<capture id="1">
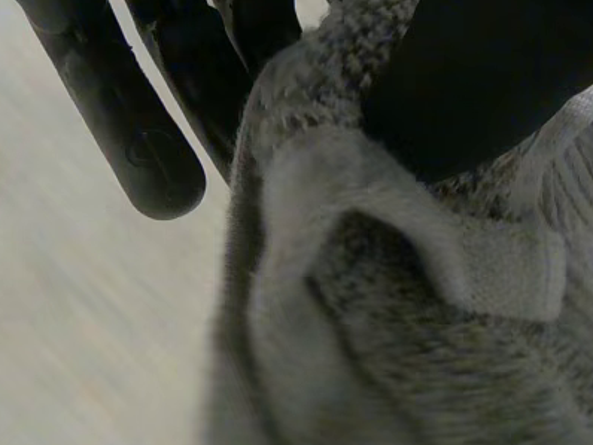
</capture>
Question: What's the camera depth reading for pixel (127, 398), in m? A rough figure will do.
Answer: 0.61m

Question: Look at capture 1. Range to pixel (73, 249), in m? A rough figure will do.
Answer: 0.59m

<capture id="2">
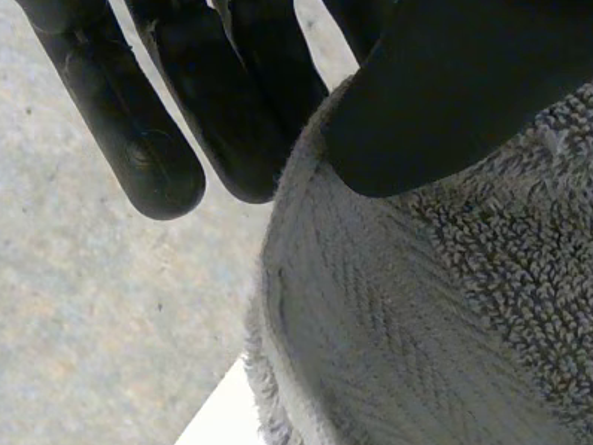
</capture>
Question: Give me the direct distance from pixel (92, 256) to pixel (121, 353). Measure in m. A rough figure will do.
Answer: 0.10m

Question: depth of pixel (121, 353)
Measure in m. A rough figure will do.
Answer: 0.59m

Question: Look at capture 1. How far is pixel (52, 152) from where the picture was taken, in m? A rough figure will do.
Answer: 0.58m

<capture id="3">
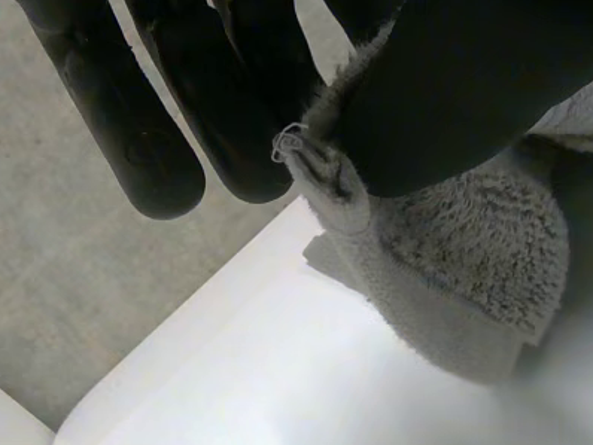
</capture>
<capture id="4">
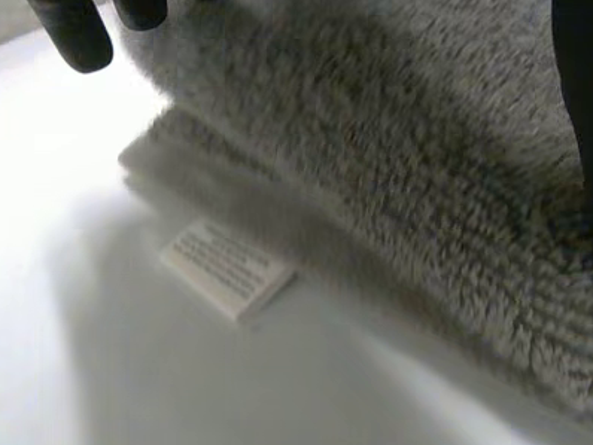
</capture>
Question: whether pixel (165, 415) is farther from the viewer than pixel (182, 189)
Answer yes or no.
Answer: no

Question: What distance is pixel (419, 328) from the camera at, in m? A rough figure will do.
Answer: 0.32m

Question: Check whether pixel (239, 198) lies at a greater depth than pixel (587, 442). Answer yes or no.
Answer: yes

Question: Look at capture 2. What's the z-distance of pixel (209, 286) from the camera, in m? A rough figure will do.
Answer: 0.62m

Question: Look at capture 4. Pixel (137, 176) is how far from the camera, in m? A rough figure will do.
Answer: 0.43m

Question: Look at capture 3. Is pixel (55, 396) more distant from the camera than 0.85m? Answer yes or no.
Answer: no

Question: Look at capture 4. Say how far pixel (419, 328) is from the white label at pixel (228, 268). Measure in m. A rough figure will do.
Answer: 0.12m

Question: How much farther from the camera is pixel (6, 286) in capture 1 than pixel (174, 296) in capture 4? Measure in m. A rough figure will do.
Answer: 0.22m

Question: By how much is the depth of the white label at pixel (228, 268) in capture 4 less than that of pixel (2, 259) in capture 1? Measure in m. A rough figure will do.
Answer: 0.21m

